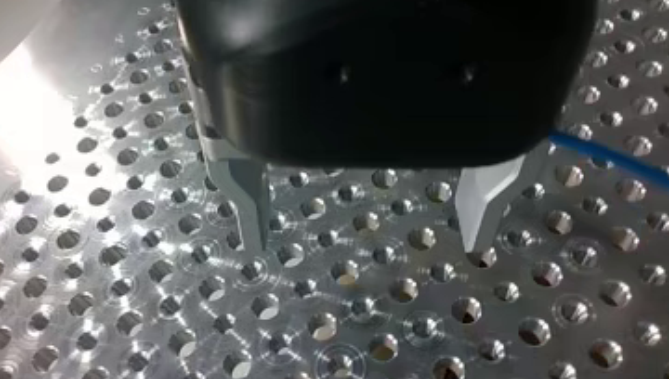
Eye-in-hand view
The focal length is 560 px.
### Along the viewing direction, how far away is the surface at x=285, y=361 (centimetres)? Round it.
17 cm.

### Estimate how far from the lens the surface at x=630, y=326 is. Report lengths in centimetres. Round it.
Approximately 17 cm.

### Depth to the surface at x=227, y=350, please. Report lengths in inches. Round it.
Roughly 7 in from the viewpoint.

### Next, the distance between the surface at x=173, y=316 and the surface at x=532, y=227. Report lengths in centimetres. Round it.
12 cm

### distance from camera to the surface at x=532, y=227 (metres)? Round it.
It's 0.19 m away.

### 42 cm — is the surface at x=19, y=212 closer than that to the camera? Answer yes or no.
yes

